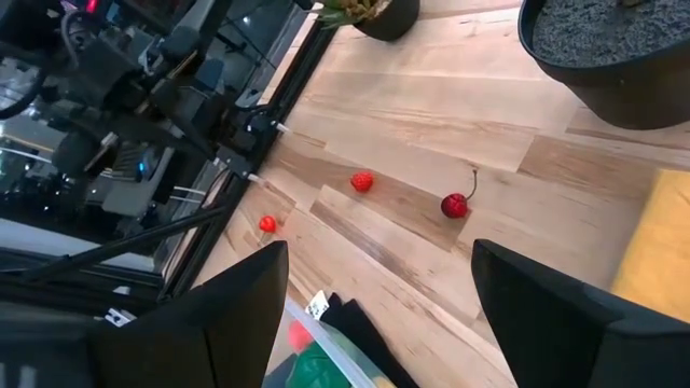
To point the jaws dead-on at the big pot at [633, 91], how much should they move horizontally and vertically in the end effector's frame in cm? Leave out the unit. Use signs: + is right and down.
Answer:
[14.6, -4.2]
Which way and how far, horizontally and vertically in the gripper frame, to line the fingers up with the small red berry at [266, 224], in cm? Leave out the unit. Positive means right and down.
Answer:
[-13.9, 16.8]
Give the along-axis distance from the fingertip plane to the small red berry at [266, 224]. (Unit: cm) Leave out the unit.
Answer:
37.5
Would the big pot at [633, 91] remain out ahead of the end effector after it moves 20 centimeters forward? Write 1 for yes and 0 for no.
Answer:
0
